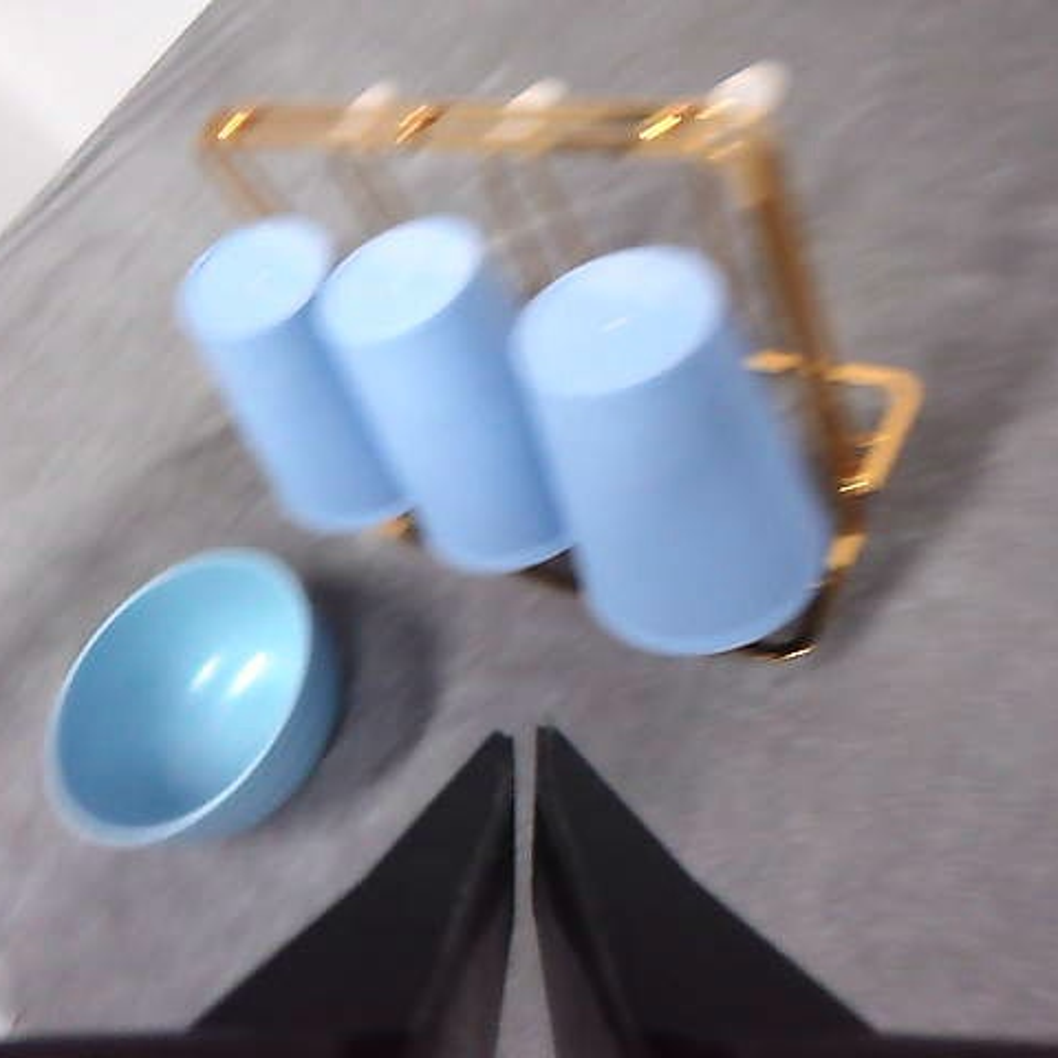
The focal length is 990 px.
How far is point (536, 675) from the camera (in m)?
0.39
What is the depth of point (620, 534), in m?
0.29
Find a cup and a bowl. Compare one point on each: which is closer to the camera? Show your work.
Cup: at (691, 505), depth ≈ 27.5 cm
Bowl: at (197, 710), depth ≈ 42.8 cm
Compare the depths: 27.5 < 42.8
Answer: cup
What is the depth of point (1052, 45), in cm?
44.7
